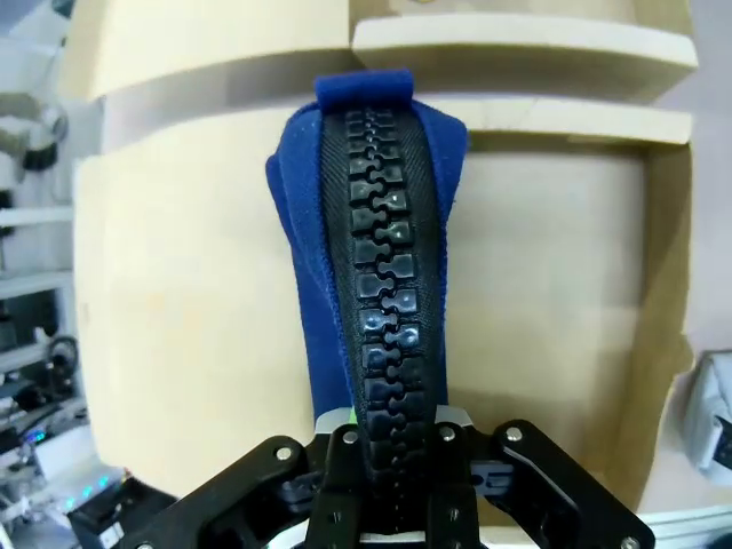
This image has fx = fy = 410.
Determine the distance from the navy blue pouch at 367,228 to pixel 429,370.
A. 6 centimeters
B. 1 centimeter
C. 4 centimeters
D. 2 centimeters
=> C.
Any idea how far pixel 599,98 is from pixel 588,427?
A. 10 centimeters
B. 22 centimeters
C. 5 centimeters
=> B.
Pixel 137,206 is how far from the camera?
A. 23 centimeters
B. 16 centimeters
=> A.
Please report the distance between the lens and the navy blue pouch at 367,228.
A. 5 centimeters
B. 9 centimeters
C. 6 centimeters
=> B.
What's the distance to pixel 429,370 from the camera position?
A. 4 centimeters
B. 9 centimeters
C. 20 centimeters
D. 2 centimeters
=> B.
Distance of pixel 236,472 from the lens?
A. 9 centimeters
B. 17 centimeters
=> A.
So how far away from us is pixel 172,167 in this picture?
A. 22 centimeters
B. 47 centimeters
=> A.
